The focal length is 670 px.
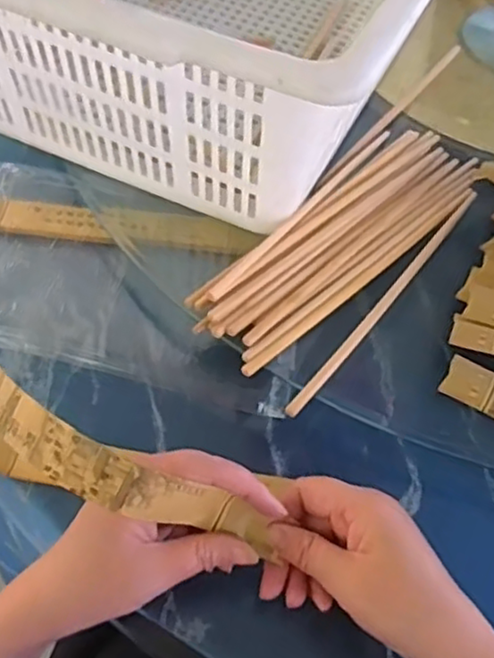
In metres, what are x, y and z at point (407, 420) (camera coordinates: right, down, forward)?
(0.110, 0.064, 0.477)

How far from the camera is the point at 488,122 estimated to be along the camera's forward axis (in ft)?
2.010

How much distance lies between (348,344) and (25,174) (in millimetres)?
306

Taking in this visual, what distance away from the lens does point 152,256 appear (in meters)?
0.564

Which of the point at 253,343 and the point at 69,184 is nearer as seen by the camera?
the point at 253,343

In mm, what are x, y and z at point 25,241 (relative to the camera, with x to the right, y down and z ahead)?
(-178, -70, 525)

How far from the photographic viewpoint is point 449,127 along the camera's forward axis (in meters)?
0.606

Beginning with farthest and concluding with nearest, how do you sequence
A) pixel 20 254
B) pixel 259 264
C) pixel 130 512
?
1. pixel 20 254
2. pixel 259 264
3. pixel 130 512

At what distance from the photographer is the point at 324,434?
468mm

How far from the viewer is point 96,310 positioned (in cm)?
50.5

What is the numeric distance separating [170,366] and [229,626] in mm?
178

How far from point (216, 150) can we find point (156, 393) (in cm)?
17.4

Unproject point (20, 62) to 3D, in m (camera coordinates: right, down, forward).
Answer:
(-0.163, -0.191, 0.473)

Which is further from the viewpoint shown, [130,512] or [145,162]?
[145,162]

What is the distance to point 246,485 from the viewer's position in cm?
36.4

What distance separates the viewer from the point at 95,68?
1.442 ft

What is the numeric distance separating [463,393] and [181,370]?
0.190 meters

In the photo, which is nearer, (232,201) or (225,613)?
(225,613)

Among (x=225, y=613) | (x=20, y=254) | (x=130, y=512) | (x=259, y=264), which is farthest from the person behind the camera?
(x=20, y=254)

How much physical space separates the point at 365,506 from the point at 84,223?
31.3cm

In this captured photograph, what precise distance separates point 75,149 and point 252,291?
196 millimetres

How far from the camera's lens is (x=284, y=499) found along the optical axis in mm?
385

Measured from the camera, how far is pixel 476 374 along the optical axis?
448 mm
